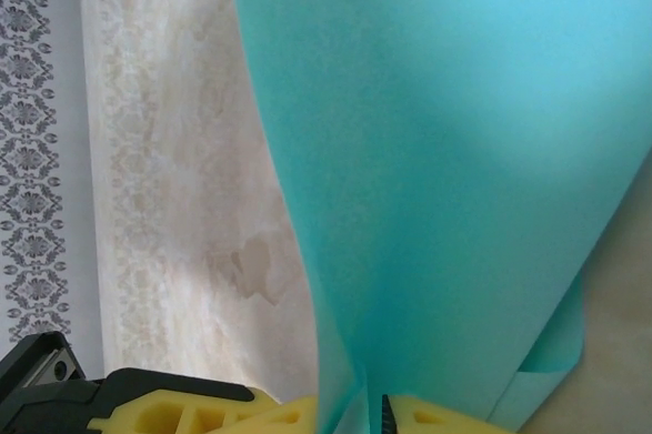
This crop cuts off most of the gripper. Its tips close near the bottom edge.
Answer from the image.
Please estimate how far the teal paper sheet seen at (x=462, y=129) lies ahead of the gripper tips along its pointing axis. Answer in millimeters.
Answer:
17 mm.
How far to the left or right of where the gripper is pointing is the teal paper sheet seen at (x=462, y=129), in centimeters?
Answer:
2.0 cm right.
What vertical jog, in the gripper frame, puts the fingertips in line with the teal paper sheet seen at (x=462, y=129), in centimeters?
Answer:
5.7 cm up.
